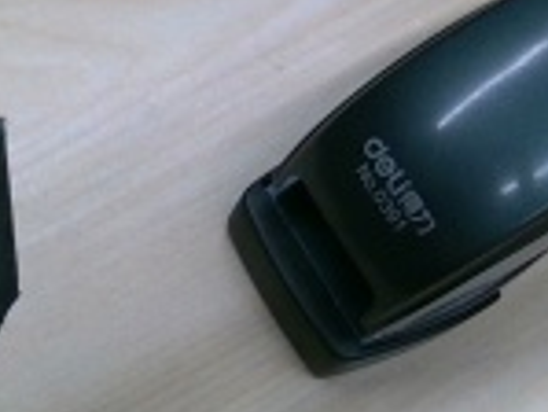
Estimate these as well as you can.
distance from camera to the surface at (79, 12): 207 mm
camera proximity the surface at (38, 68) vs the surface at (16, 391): the surface at (16, 391)
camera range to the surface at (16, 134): 192 mm
